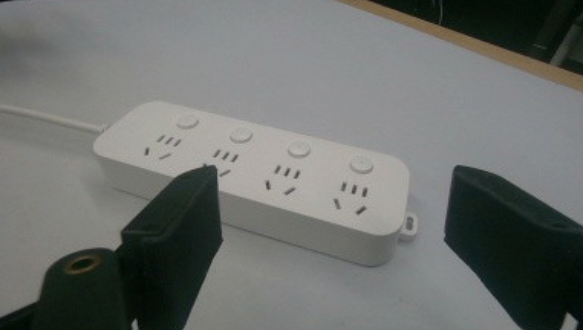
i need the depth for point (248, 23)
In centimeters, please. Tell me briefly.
Looking through the camera, point (248, 23) is about 46.2 cm away.
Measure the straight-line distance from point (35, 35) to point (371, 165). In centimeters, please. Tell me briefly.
The estimated distance from point (371, 165) to point (35, 35) is 43.8 cm.
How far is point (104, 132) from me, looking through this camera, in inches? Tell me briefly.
The camera sees point (104, 132) at a depth of 8.9 in.
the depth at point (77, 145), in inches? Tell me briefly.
Measured from the camera, point (77, 145) is 10.3 in away.
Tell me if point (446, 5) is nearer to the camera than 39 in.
No.
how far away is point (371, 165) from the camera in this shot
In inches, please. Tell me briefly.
From the viewpoint of this photo, point (371, 165) is 8.2 in away.
